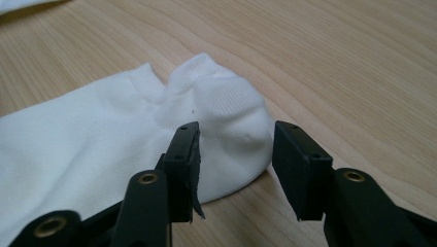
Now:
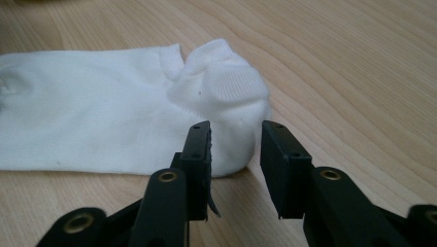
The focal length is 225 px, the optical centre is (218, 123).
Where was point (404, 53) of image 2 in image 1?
[370, 52]
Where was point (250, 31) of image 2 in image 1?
[205, 44]
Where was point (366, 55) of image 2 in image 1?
[330, 58]
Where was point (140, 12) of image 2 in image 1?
[83, 35]
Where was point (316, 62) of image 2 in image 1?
[277, 71]
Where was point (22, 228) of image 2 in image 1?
out of view
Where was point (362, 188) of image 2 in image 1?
hidden
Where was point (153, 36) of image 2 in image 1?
[96, 60]
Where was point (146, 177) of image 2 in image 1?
hidden
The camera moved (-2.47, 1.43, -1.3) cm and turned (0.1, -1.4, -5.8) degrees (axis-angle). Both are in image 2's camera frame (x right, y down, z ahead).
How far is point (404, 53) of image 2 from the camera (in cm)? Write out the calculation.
Same point in image 1: (370, 52)
Lens distortion: small
Without the rotation = (370, 52) rotated by (-0.1, 1.4, 5.8) degrees = (385, 67)
Disparity in x = 385 − 404 = -19 px
Pixels from centre = 385 − 218 = 167 px
Depth = (focal length × move right − pixels from centre × move ahead) ÷ disparity = (225 × (-2.47) − 167 × (-1.3)) ÷ (-19) = (-555.75 − (-217.1)) ÷ (-19) = -338.65 ÷ (-19) = 17.8 cm
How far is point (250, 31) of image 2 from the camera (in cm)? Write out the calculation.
Same point in image 1: (205, 44)
Lens distortion: small
Without the rotation = (205, 44) rotated by (-0.1, 1.4, 5.8) degrees = (219, 44)
Disparity in x = 219 − 250 = -31 px
Pixels from centre = 219 − 218 = 1 px
Depth = (focal length × move right − pixels from centre × move ahead) ÷ disparity = (225 × (-2.47) − 1 × (-1.3)) ÷ (-31) = (-555.75 − (-1.3)) ÷ (-31) = -554.45 ÷ (-31) = 17.9 cm
